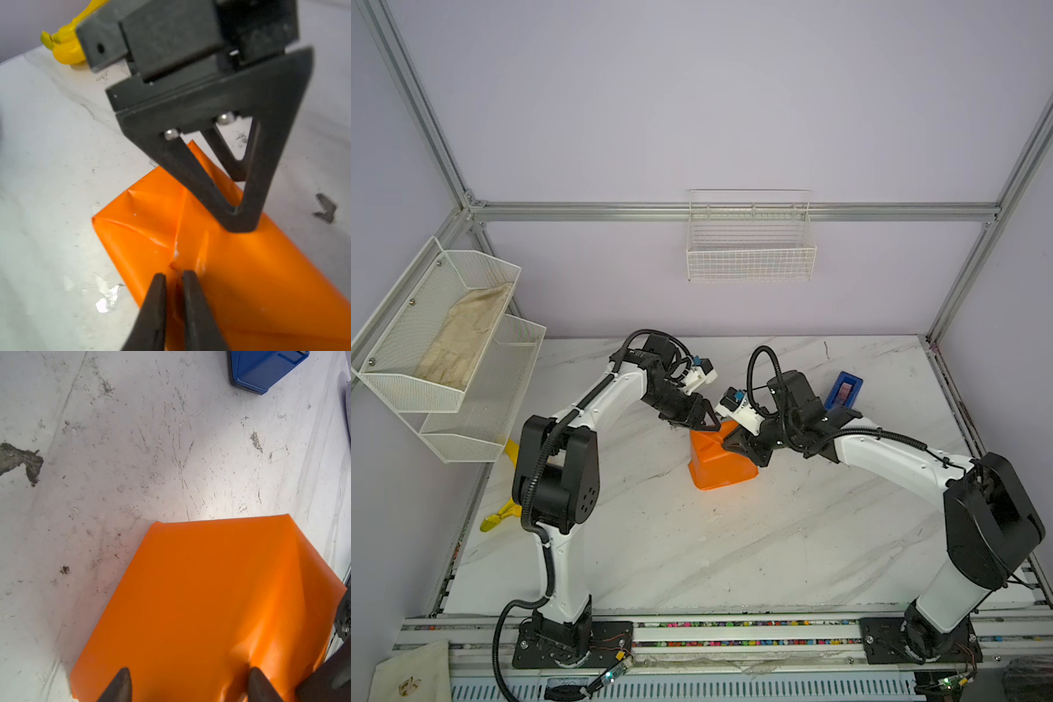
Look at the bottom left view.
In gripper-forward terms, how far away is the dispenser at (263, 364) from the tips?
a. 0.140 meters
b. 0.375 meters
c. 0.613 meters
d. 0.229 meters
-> d
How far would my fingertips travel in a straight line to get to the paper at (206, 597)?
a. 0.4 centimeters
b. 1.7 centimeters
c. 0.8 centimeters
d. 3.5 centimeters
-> d
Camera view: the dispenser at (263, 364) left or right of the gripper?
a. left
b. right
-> b
